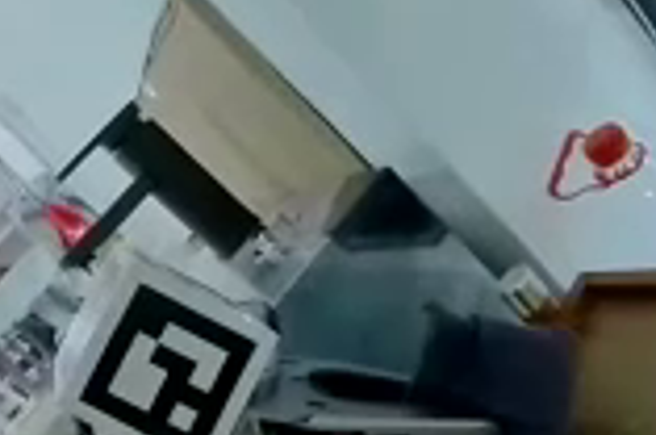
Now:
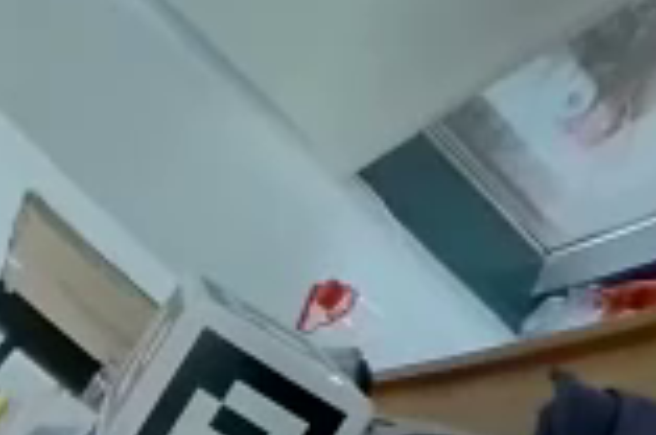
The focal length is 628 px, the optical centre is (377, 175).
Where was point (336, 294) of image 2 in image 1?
[616, 146]
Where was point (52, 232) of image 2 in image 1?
[209, 34]
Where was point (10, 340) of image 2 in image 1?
[142, 182]
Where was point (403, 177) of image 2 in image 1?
out of view
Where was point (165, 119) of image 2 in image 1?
out of view
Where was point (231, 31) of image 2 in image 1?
out of view
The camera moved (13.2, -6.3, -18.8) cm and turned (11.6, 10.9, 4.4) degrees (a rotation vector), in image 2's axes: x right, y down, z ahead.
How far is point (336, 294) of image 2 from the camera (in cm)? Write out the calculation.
Same point in image 1: (616, 146)
Lens distortion: too large to triangulate
Depth: about 64.9 cm
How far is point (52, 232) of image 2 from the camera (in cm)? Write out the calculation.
Same point in image 1: (209, 34)
Lens distortion: too large to triangulate
Depth: about 66.0 cm
